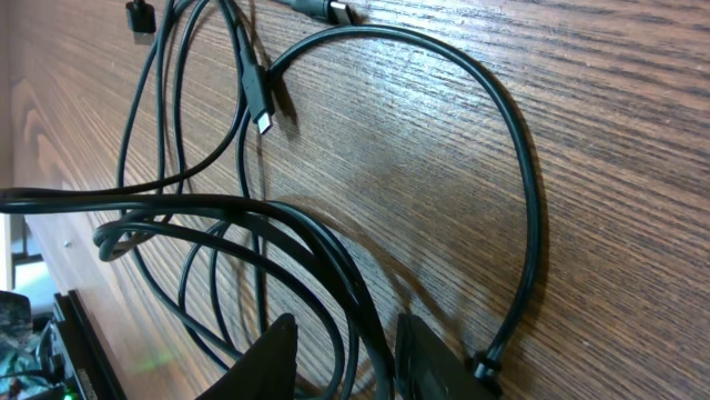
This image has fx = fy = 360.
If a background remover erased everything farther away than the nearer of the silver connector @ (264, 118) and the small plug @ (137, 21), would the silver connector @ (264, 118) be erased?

No.

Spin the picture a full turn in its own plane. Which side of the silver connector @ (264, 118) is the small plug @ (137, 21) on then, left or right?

Left.

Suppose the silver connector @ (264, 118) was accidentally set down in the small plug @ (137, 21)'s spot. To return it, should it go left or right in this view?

Right.

